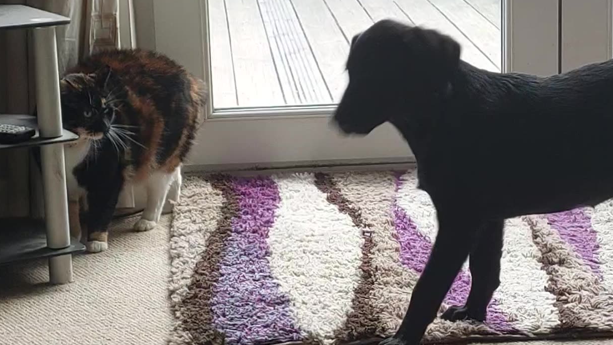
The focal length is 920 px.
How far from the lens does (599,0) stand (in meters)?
2.56

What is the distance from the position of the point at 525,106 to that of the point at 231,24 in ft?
4.32

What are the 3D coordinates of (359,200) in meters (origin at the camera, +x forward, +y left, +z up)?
(2.42, -0.14, -0.07)

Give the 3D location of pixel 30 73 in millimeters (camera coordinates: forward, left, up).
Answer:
(2201, 658, 236)

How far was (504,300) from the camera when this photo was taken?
1796mm

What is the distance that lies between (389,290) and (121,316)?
53cm

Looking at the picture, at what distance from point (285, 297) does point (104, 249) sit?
54 centimetres

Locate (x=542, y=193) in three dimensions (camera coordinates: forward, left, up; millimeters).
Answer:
(1468, -377, -34)

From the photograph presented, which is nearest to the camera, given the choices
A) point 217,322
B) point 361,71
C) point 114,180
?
point 361,71

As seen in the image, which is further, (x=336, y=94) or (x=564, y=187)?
(x=336, y=94)

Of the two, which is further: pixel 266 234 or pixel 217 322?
pixel 266 234

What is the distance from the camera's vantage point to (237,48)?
2650 millimetres

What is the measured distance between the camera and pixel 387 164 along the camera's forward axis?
269cm

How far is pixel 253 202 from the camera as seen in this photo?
2411mm

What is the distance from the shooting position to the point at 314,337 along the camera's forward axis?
65.0 inches

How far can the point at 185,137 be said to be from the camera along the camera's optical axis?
7.52 feet

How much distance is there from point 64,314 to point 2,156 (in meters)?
0.65

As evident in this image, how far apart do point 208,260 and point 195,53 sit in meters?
0.75

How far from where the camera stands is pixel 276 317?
1.73 metres

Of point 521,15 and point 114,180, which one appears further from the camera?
point 521,15

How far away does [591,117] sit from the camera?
57.3 inches

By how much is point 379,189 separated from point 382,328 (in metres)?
0.87

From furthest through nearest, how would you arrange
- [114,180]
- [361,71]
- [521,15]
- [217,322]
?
[521,15], [114,180], [217,322], [361,71]
